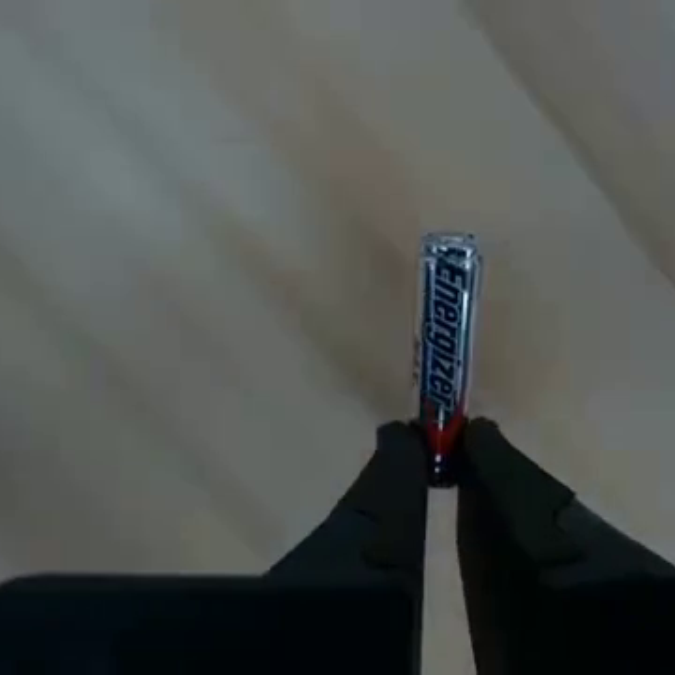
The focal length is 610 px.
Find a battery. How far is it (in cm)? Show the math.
Location: (449, 254)
Edges: (437, 484), (452, 234)
Apparent size = sqrt((452 - 437)^2 + (484 - 234)^2) = 250 px
Actual size: about 3.7 cm
Distance = focal length * actual size / apparent size = 610 * 3.7 / 250 = 9.0 cm
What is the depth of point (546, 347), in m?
0.111
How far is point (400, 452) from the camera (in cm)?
9.1
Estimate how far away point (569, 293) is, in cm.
10.7
